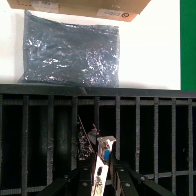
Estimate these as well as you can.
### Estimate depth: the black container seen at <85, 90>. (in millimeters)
253 millimeters from the camera.

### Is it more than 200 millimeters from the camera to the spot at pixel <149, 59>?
Yep

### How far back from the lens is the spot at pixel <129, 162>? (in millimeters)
I'd say 299 millimeters.

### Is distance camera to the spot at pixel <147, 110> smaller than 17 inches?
Yep

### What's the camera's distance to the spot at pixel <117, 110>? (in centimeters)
Depth: 28.6 centimeters.

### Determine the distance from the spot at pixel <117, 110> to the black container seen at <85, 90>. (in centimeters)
I get 7.1 centimeters.

